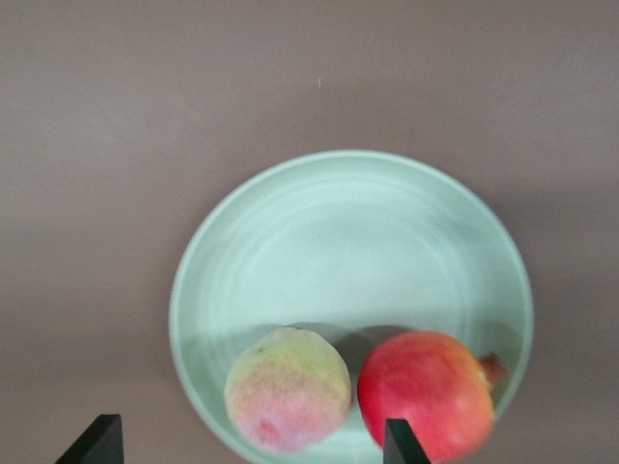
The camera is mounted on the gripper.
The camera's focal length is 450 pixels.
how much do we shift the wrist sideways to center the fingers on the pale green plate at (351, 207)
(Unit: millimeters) Probably 53 mm to the right.
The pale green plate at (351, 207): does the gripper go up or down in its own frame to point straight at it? The gripper should go up.
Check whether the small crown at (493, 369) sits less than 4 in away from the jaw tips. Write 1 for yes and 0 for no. 0
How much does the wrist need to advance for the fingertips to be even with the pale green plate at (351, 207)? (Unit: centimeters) 12.8 cm from the fingertips.
